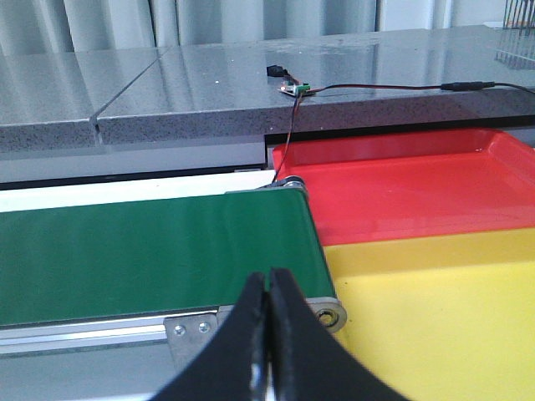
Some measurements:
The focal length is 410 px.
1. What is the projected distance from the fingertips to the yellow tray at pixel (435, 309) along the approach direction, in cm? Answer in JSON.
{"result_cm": 18}
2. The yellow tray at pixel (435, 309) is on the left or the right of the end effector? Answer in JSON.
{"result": "right"}
